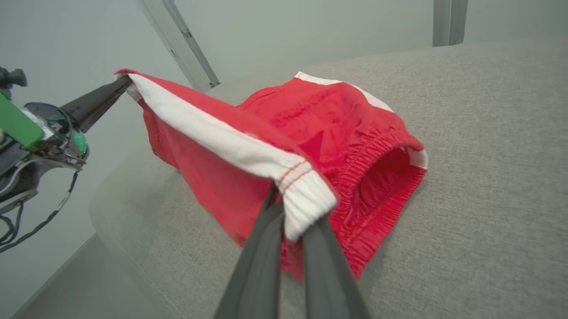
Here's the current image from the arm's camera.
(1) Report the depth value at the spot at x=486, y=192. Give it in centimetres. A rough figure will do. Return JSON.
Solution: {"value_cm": 15}
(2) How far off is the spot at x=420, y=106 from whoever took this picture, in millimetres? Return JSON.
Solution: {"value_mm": 229}
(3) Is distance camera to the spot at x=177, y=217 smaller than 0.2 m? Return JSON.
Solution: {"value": false}
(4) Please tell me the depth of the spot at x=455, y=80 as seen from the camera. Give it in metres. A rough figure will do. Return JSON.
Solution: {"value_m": 0.24}
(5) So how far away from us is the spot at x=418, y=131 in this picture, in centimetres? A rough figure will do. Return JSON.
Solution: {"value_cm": 21}
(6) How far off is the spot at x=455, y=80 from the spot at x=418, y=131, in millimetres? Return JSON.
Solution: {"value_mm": 97}
